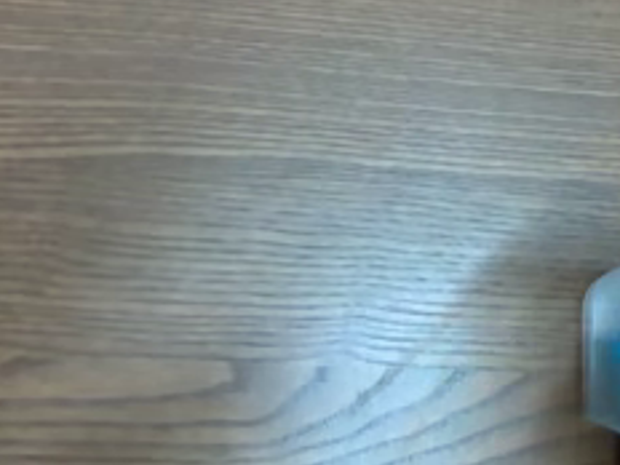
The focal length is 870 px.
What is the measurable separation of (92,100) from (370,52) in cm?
12.3

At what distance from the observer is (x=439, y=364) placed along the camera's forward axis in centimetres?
38.3

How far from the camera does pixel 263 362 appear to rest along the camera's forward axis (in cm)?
37.4

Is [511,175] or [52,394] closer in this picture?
[52,394]

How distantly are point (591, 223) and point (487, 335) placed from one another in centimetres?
7.5

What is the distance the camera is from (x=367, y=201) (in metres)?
0.389

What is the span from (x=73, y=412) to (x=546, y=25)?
276mm

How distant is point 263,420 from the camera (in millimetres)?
371

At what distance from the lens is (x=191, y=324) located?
37.3cm

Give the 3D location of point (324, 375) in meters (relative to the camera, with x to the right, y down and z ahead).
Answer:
(0.007, 0.062, 0.376)

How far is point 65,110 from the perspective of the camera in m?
0.380

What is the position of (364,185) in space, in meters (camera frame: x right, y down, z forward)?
(0.026, -0.021, 0.391)

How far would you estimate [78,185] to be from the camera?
0.376 m

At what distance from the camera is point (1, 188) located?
373mm

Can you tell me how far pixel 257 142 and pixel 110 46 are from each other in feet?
0.242

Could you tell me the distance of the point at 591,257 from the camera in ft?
1.307

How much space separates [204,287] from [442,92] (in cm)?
14.0

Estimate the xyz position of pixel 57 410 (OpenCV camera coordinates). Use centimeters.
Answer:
(-10.1, 7.2, 36.2)

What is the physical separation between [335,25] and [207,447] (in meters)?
0.194

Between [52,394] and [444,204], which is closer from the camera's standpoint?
[52,394]
